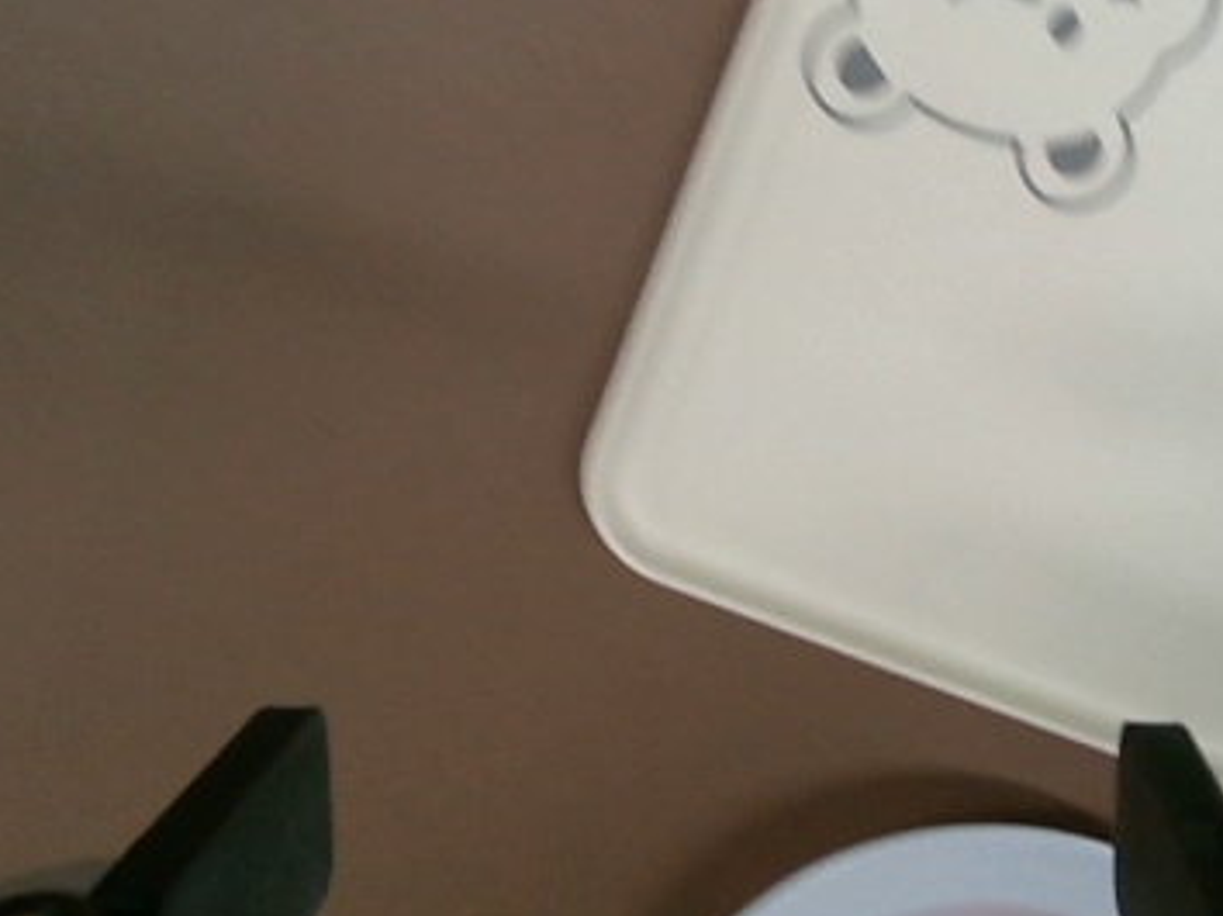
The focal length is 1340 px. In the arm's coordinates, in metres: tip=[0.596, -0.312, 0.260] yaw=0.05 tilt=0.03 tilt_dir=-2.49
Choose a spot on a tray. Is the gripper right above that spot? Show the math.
Tray: at (1217, 309)
Where the gripper would land: (796, 400)
Error right in the image: about 0.129 m
Error up in the image: about 0.027 m
Image right, in the arm's axes = (cos(yaw), sin(yaw)) = (cos(0.05), sin(0.05)) = (0.999, 0.050)
Image up, in the arm's axes = (-sin(yaw), cos(yaw)) = (-0.050, 0.999)
Move = error right * image right + error up * image up = 0.129 * (0.999, 0.050) + 0.027 * (-0.050, 0.999) = (0.128, 0.033) m
New position = tip + move = (0.596, -0.312) + (0.128, 0.033) = (0.724, -0.279) m
Distance to move = sqrt(0.128^2 + 0.033^2) = 0.132 m
Lined up (within 0.02 m)? 0.132 >= 0.02, so no
